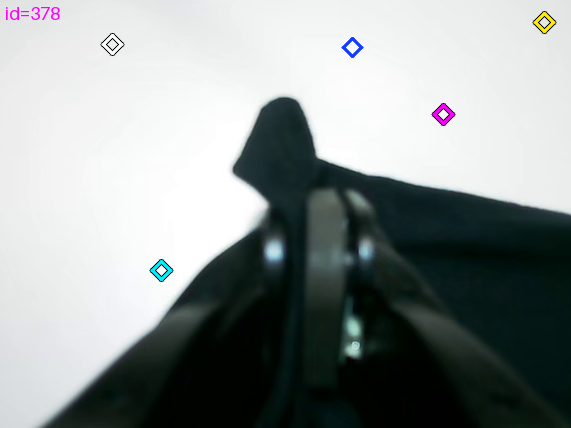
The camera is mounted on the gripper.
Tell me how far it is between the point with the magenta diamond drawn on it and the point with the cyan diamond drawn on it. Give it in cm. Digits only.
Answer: 11.5
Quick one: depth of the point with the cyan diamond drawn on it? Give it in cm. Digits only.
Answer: 16.4
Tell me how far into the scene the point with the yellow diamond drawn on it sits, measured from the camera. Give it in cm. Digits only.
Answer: 16.1
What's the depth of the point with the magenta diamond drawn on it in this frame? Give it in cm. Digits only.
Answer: 16.7
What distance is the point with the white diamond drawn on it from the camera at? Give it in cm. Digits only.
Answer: 17.2
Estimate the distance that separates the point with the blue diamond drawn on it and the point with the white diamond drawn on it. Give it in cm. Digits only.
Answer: 8.5
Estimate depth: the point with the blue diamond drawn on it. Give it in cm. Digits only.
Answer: 17.1
